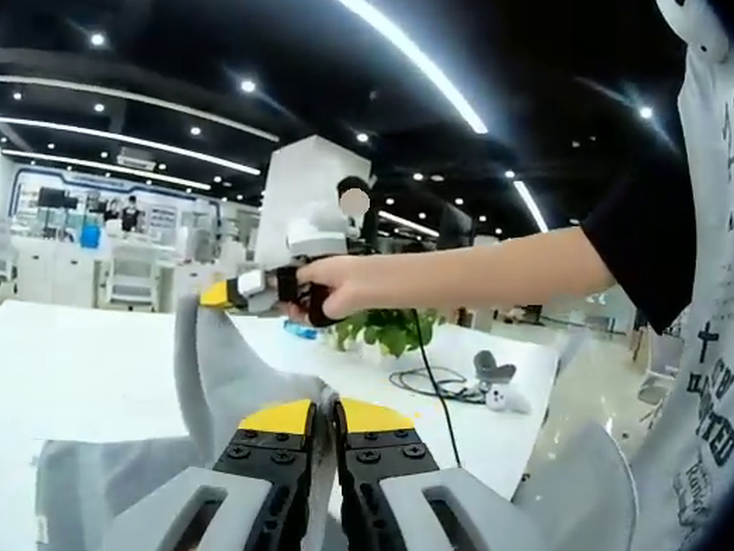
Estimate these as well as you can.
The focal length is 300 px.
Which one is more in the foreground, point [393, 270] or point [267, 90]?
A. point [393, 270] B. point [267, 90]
A
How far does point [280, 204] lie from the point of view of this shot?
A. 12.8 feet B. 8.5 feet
A
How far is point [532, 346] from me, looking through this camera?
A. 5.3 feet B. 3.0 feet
A
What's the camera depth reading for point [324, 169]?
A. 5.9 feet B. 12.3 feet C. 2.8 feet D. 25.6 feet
B
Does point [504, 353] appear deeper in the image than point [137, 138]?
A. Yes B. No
B
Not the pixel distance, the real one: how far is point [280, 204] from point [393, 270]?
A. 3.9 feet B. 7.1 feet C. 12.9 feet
C
